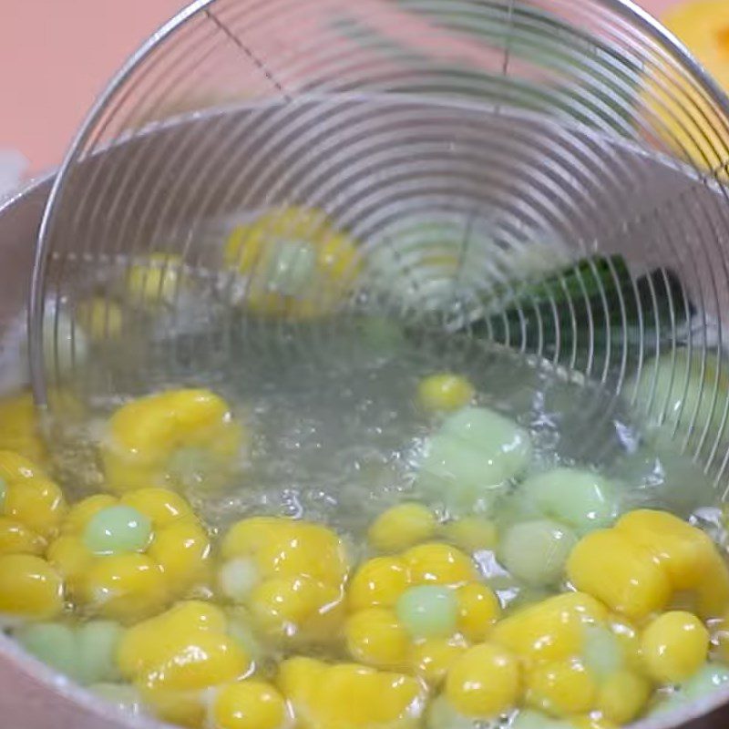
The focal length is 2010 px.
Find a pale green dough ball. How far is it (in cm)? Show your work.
Position in the image: (473, 456)
Opposite edges: (422, 487), (522, 428)
Apparent span = √((522 - 422)² + (487 - 428)²) = 116 px
True span ≈ 3.4 cm
Distance = focal length · true span / apparent span = 2010 · 3.4 / 116 = 58.9 cm
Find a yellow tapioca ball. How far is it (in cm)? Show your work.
Position in the image: (167, 436)
Opposite edges: (103, 458), (229, 413)
Apparent span = √((229 - 103)² + (458 - 413)²) = 134 px
True span ≈ 3.9 cm
Distance = focal length · true span / apparent span = 2010 · 3.9 / 134 = 58.5 cm
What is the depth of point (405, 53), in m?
0.710
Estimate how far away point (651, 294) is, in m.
0.627
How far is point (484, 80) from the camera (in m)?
0.653
